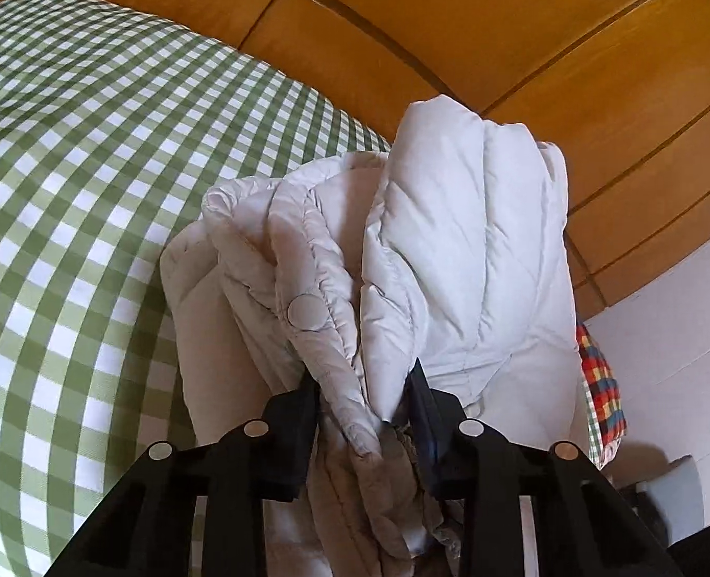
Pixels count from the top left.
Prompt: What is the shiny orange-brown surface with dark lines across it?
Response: It looks like a varnished wooden panel.

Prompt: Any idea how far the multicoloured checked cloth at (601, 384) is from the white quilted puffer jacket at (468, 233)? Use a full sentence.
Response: The direct distance between the multicoloured checked cloth at (601, 384) and the white quilted puffer jacket at (468, 233) works out to 85.9 cm.

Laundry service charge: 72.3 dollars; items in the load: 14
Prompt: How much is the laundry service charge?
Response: The laundry service charge is 72.3 dollars.

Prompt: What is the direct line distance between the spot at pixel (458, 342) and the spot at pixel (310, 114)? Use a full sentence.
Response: The real-world distance between the spot at pixel (458, 342) and the spot at pixel (310, 114) is approximately 34.4 cm.

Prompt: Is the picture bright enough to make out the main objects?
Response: Yes, it's well lit

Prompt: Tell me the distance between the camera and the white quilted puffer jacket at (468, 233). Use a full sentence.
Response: The scene depth at the white quilted puffer jacket at (468, 233) is 11.7 cm.

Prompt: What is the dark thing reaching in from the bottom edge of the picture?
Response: A black two-fingered gripper

